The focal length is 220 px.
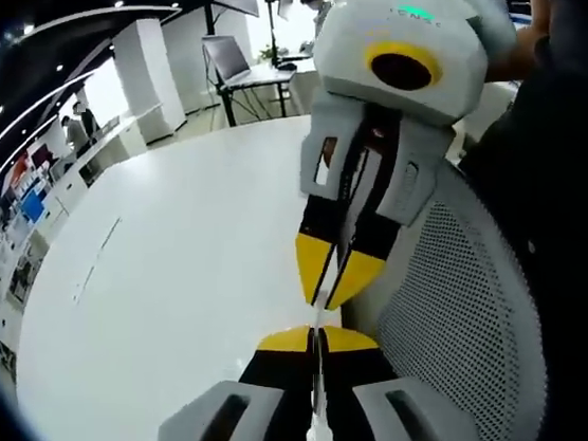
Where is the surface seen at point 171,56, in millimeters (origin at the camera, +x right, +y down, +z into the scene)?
(-2677, -3439, 3260)

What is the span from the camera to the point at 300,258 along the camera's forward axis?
0.14 metres

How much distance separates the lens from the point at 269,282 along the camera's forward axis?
29.5 centimetres

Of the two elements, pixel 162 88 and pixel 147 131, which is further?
pixel 147 131

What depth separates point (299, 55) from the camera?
1.37 meters

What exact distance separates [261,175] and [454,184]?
39.8 cm

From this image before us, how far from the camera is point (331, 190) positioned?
0.412 ft

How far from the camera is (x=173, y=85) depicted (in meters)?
3.47

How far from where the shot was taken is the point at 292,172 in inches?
18.63

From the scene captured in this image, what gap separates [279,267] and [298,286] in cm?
4.2

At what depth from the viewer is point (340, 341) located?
0.299 feet

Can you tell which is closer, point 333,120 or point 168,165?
point 333,120

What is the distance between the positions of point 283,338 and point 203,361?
21.1 cm

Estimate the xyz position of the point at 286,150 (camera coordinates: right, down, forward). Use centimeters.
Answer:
(-2.2, -17.7, 55.1)

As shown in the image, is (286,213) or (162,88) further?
(162,88)

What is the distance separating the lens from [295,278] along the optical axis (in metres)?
0.29

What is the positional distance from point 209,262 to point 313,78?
6.534 ft

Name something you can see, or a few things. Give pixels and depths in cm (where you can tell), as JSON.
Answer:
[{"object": "thin clear resealable bag", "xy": [315, 412]}, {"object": "round white tabletop", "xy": [158, 286], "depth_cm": 32.1}]
